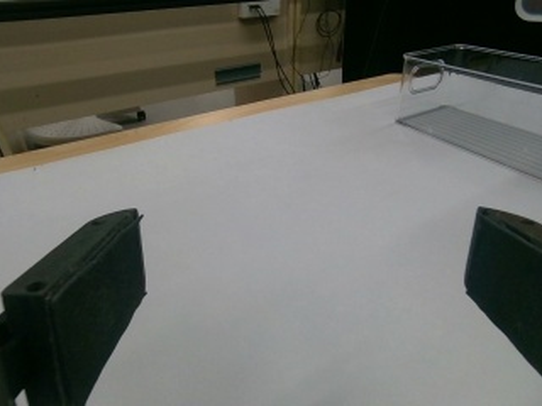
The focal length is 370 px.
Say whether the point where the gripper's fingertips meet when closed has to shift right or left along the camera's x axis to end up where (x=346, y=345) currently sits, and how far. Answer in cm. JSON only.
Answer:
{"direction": "right", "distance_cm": 2.9}

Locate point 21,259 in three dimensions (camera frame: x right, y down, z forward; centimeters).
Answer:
(-16.3, 3.7, 23.5)

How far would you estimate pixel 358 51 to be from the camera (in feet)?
4.537

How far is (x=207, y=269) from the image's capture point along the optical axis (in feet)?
0.743

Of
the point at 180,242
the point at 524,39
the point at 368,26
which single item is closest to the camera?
the point at 180,242

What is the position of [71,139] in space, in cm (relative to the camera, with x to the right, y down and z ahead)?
(-89.1, -28.4, 162.1)

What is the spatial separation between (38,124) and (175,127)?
3.360 ft

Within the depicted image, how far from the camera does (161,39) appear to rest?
129.9cm

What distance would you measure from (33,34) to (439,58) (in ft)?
3.933

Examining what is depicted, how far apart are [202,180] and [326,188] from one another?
0.347 feet

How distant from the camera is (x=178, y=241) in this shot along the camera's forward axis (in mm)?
250

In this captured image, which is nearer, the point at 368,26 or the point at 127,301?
the point at 127,301

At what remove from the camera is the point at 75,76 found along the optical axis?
121.8cm

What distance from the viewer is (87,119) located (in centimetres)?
176.3

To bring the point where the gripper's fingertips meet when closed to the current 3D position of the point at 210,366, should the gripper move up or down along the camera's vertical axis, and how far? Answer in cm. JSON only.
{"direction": "down", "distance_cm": 6.9}

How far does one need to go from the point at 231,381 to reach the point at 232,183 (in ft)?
0.584

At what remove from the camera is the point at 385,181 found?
1.022 feet

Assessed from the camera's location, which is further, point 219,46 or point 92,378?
point 219,46

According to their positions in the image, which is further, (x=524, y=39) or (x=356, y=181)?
(x=524, y=39)

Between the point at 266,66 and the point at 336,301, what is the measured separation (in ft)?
4.891

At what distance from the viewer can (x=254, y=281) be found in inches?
8.54

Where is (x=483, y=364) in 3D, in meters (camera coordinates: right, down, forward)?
(0.098, 0.075, 0.171)

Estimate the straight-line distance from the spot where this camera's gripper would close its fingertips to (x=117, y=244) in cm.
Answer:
5.4

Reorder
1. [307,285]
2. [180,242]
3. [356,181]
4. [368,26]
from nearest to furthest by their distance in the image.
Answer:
[307,285], [180,242], [356,181], [368,26]

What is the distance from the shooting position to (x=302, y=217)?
0.270m

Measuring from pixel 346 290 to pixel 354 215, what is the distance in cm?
7.6

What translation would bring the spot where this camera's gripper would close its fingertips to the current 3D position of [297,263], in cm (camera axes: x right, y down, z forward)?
(0.9, 3.0, 11.7)
